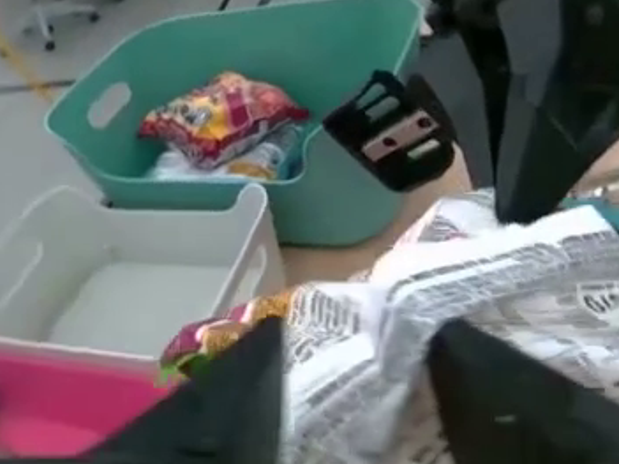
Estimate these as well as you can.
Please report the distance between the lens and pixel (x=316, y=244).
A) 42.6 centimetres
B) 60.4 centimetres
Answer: A
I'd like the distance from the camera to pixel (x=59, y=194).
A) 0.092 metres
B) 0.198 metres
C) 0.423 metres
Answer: C
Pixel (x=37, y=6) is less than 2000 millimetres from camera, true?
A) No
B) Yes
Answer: A
